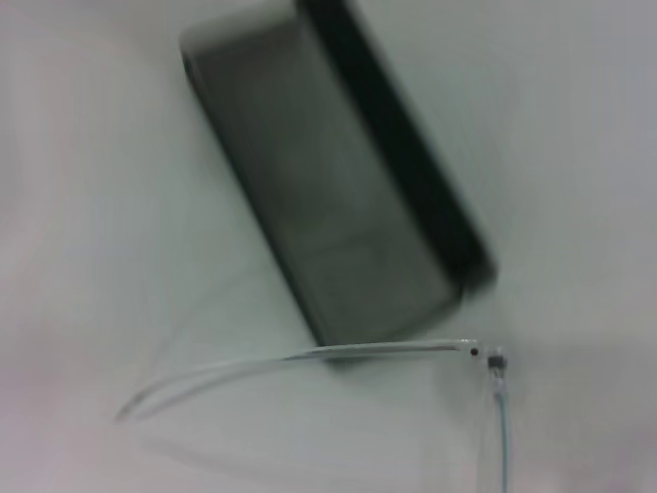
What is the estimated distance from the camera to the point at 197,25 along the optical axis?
0.318 meters

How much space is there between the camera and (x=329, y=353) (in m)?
0.266

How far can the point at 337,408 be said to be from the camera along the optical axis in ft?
0.857

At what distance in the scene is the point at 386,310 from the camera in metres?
0.272

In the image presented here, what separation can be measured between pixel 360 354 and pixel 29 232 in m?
0.154

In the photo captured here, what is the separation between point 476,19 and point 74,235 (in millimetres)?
232

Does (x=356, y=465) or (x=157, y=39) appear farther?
(x=157, y=39)

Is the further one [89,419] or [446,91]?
[446,91]

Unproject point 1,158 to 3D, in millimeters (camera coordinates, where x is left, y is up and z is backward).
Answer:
(151, 40, -284)

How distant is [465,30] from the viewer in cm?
33.4

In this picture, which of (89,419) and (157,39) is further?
(157,39)

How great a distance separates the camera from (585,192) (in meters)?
0.311

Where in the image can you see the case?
[338, 195]

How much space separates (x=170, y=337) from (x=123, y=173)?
0.081 meters

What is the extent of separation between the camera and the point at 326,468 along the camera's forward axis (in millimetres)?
251

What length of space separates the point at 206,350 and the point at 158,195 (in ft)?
0.250

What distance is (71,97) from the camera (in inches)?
11.74

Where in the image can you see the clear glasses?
[308,357]

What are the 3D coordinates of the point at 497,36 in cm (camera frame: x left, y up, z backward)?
(-8.6, 11.3, -33.5)
